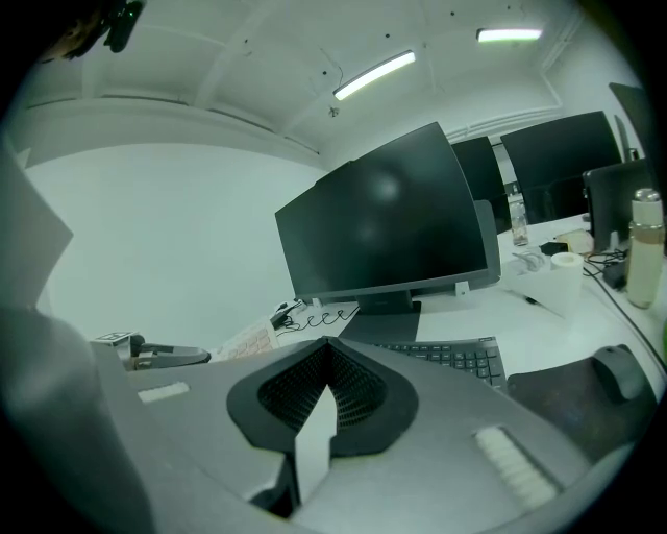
Taking the surface at (x=285, y=313) as the reference, the surface at (x=199, y=214) is farther away by 39 cm.
The camera depth at the surface at (x=235, y=306) is 114 cm.
Along the camera's viewing axis, the surface at (x=207, y=212) is 111 cm out.
The surface at (x=307, y=130) has a depth from the camera of 234 cm.
The surface at (x=438, y=263) is at a depth of 27 cm.
From the lens, the surface at (x=218, y=241) is about 114 cm away.
